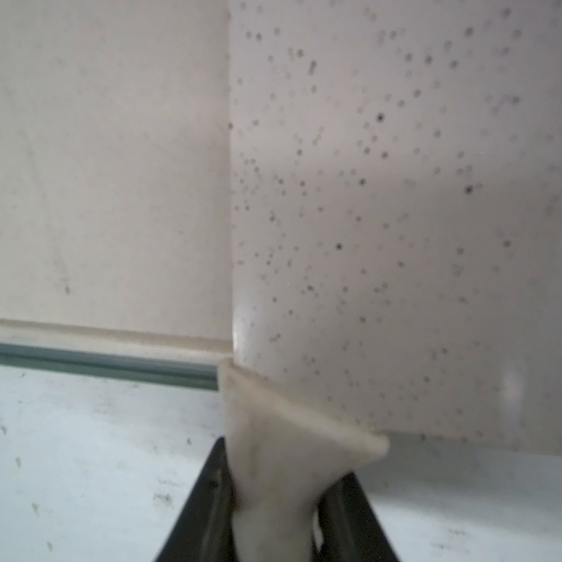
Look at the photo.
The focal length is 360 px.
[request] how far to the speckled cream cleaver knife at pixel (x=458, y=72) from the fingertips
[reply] 92 mm.
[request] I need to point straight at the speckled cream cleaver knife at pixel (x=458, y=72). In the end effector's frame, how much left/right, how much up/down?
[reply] Right by 32 mm and up by 86 mm.
